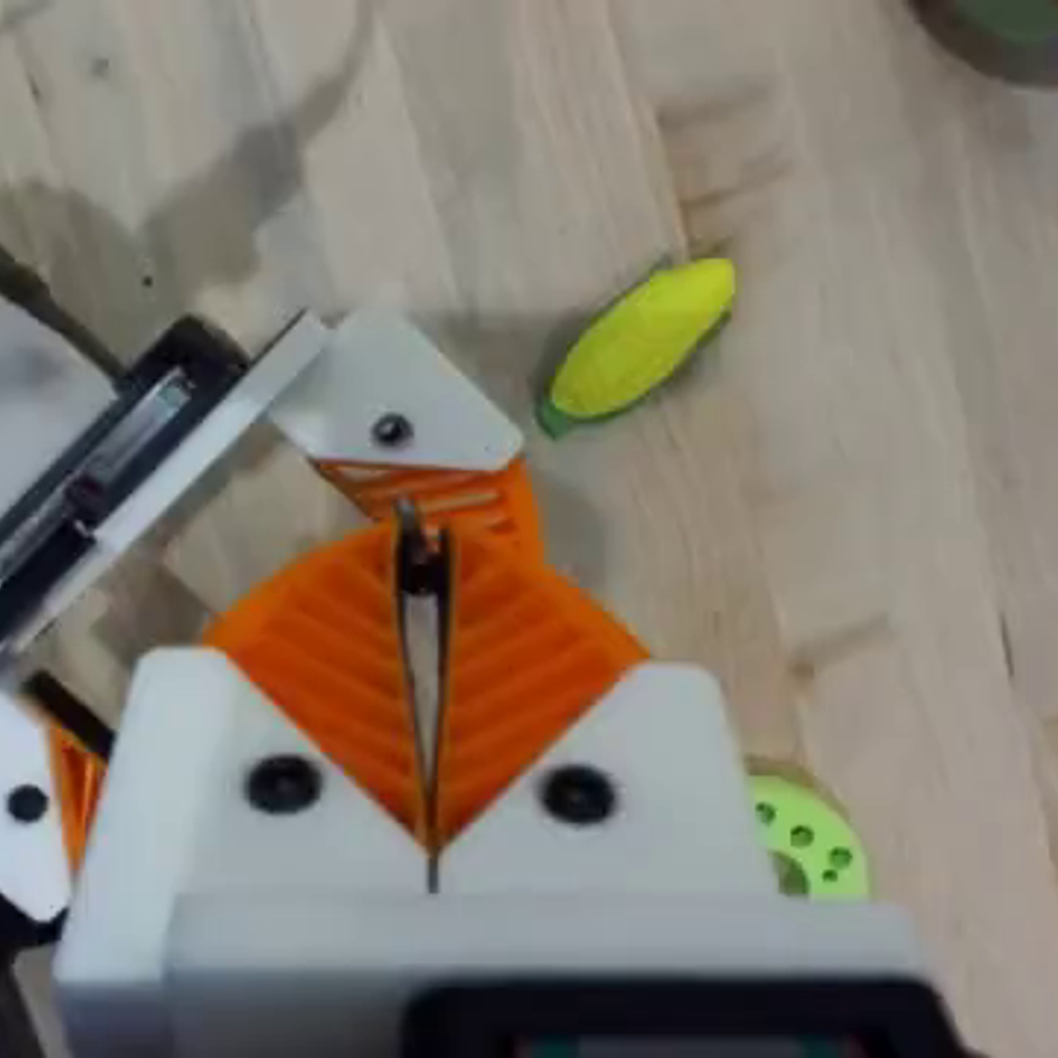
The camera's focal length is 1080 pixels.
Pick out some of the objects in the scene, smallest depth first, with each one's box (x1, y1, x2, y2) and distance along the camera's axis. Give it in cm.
1. yellow toy corn: [538, 259, 738, 438], 40.2 cm
2. green disc with holes: [749, 776, 873, 899], 44.2 cm

